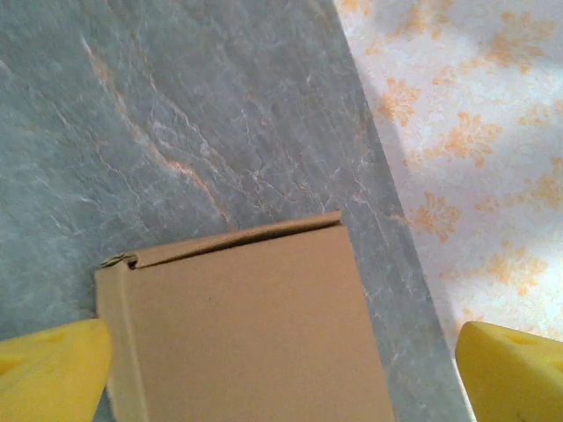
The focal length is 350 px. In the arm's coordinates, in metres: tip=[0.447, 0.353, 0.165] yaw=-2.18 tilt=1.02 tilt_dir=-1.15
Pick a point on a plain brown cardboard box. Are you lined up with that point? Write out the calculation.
Plain brown cardboard box: at (243, 325)
Going straight down, the gripper lands at: (166, 338)
Error right in the image ≈ 0.039 m
Error up in the image ≈ 0.007 m
Image right, in the arm's axes = (cos(yaw), sin(yaw)) = (cos(-2.18), sin(-2.18)) = (-0.572, -0.820)
Image up, in the arm's axes = (-sin(yaw), cos(yaw)) = (0.820, -0.572)
Move = error right × image right + error up × image up = 0.039 × (-0.572, -0.820) + 0.007 × (0.820, -0.572) = (-0.017, -0.036) m
Target = tip + move = (0.447, 0.353) + (-0.017, -0.036) = (0.430, 0.317) m
Length of the move = √((-0.017)² + (-0.036)²) = 0.040 m
Lined up (within 0.02 m)? 0.040 ≥ 0.02, so no
